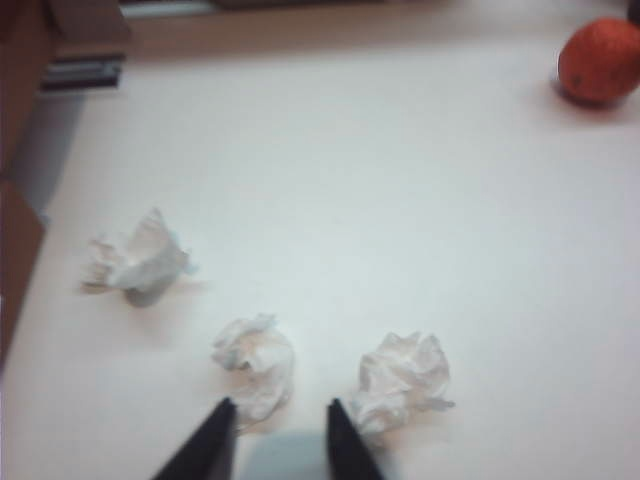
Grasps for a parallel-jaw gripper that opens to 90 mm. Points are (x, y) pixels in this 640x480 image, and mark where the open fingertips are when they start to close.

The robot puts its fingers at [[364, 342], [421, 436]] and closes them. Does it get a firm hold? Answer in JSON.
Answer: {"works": true}

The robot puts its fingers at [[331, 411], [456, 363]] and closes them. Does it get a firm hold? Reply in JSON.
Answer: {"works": true}

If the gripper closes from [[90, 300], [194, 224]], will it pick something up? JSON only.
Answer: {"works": true}

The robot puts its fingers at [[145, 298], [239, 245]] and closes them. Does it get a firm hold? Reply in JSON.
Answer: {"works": false, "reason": "finger_hits_object"}

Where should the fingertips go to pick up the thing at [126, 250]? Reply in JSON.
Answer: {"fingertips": [[90, 283], [186, 232]]}

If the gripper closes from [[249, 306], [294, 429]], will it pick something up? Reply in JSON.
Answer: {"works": true}

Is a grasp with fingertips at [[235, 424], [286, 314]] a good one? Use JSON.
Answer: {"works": false, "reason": "slips"}

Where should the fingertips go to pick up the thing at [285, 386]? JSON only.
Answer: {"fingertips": [[248, 306], [265, 440]]}

